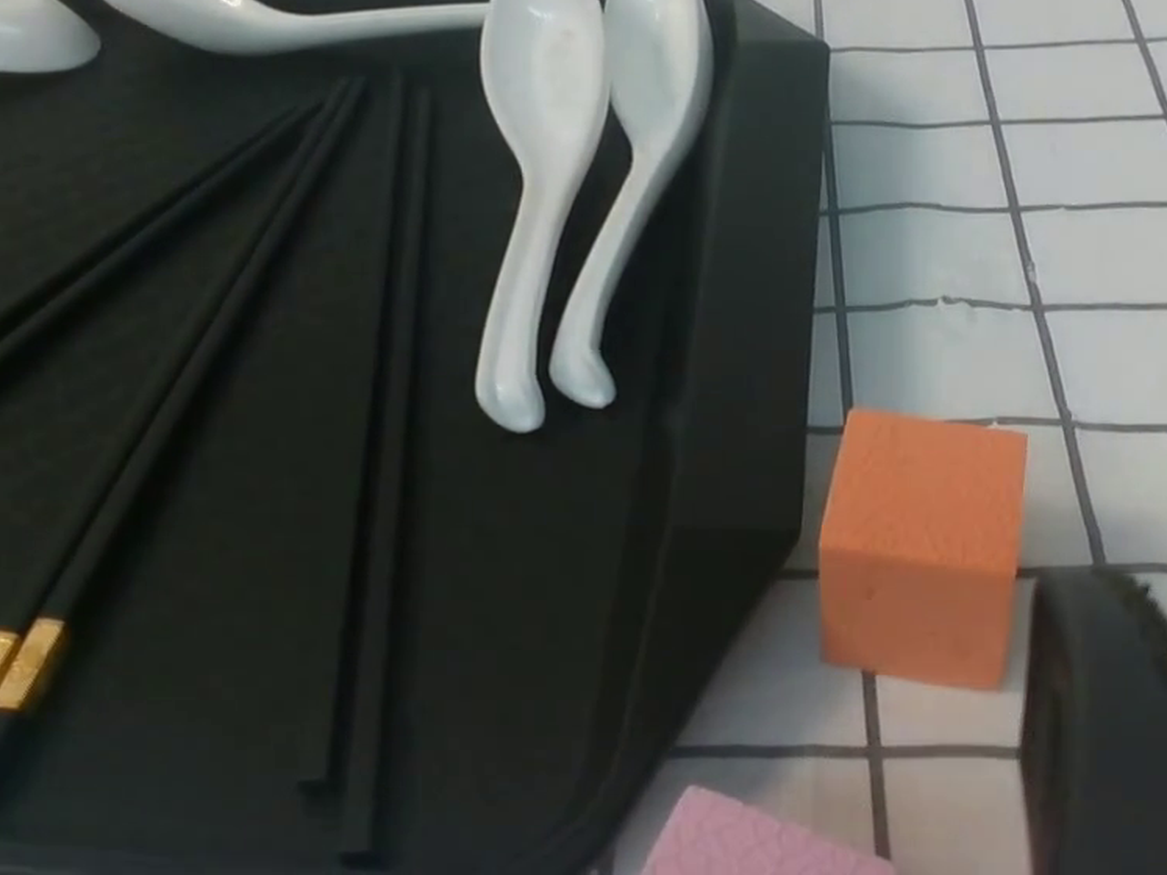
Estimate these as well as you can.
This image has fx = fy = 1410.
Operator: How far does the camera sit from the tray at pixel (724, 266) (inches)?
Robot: 14.0in
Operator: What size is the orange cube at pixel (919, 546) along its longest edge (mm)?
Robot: 54mm
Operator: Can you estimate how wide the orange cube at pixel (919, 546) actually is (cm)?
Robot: 3.7cm
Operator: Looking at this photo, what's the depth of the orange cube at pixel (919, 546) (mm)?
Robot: 271mm
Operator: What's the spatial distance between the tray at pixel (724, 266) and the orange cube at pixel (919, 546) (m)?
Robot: 0.108m
